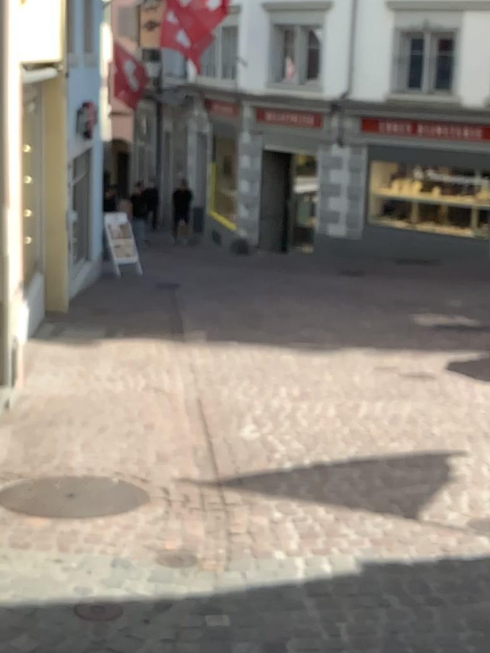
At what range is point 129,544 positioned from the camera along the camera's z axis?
422 cm

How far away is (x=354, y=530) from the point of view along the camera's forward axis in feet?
14.7

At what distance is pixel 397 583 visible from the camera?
391 cm

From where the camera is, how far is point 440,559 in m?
4.16

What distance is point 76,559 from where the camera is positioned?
4.05m
